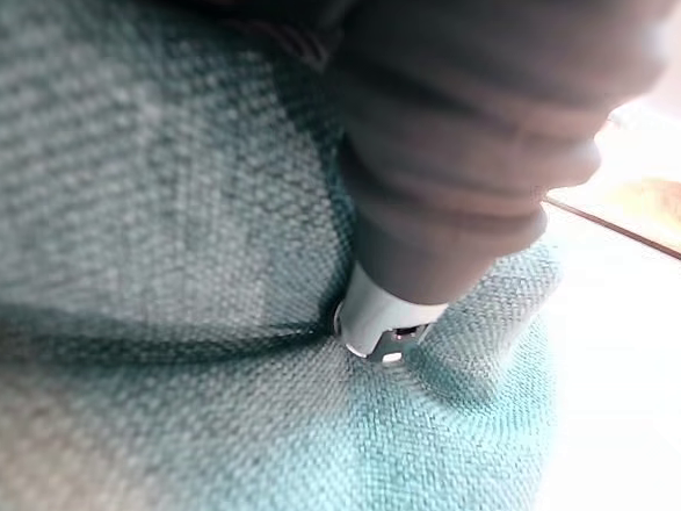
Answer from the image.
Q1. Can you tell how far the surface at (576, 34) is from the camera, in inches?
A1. about 1.8 in

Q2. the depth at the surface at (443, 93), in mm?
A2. about 60 mm

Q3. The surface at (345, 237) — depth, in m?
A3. about 0.082 m

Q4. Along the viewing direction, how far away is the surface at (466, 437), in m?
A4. about 0.098 m

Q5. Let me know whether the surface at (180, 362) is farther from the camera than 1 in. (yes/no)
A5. yes

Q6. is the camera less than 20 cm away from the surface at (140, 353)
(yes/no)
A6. yes

